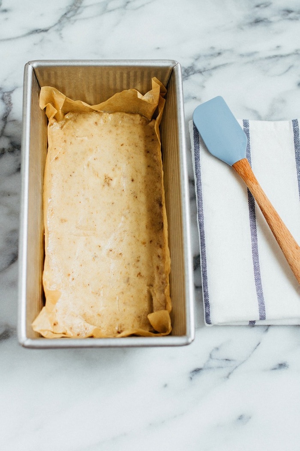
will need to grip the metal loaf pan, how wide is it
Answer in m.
roughly 0.132 m
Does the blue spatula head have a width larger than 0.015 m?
yes
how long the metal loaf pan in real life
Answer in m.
roughly 0.231 m
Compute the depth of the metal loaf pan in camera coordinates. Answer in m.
roughly 0.517 m
